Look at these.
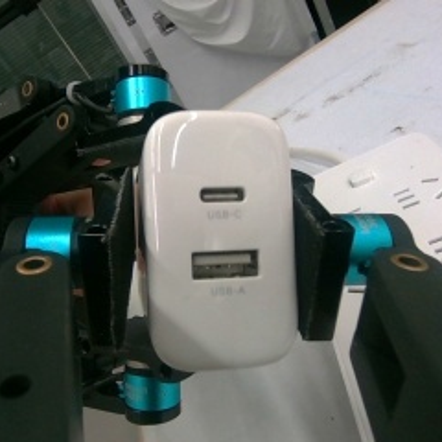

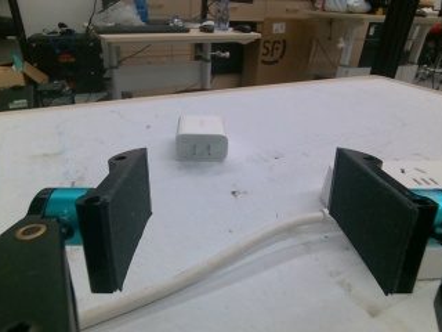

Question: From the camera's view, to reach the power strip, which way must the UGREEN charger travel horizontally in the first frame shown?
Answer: right

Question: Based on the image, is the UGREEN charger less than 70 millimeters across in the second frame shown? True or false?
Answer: true

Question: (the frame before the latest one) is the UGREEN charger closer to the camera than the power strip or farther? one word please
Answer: closer

